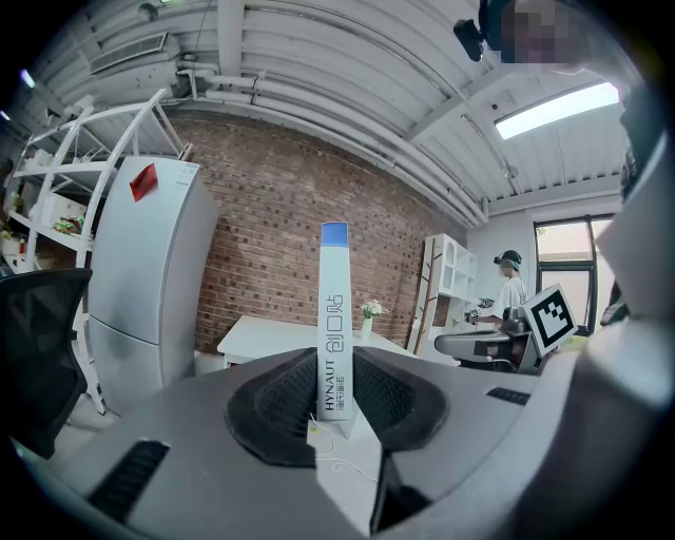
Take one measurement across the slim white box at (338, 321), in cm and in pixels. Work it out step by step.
Actual size: about 2.3 cm
Edges: (319, 321), (351, 321)
Apparent size = 351 - 319 = 32 px
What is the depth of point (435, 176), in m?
1.63
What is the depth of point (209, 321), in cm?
103.3
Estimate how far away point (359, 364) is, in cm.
9.7
